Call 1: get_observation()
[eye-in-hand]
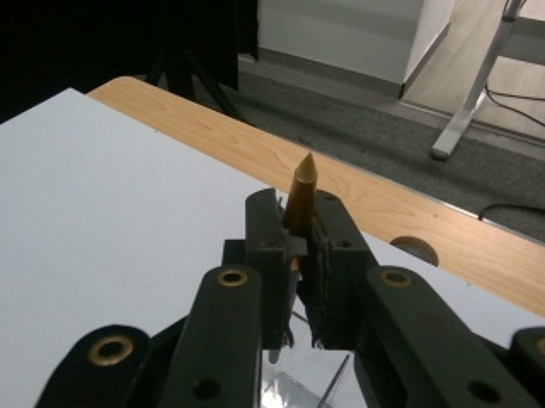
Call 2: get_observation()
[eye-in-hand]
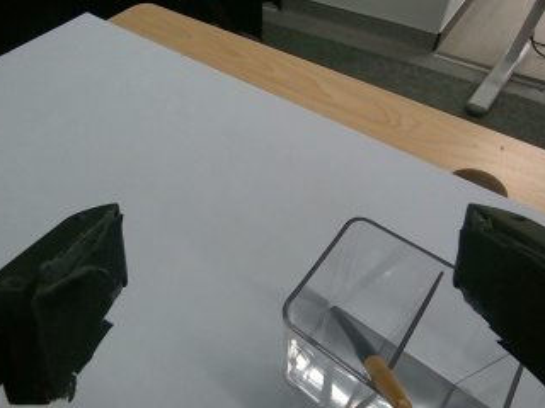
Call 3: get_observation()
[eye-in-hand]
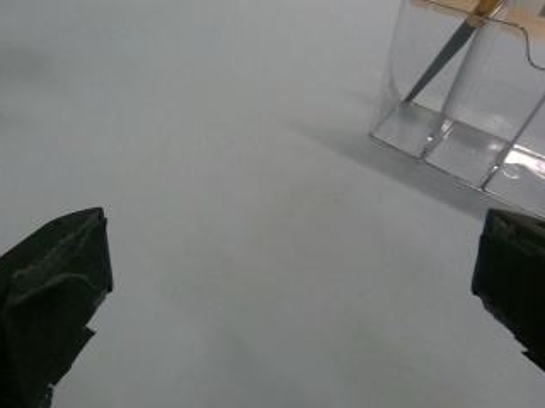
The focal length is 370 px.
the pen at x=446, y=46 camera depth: 19.9 cm
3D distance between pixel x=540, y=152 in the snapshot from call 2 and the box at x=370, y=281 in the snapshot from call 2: 27.3 cm
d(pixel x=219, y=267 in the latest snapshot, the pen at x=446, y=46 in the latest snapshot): 17.3 cm
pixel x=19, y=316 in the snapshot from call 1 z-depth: 31.0 cm
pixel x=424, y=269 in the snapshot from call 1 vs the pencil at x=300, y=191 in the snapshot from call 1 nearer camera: the pencil at x=300, y=191 in the snapshot from call 1
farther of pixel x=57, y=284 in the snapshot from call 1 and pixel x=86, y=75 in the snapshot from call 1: pixel x=86, y=75 in the snapshot from call 1
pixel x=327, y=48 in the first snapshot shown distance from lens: 169.9 cm
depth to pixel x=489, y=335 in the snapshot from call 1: 30.2 cm
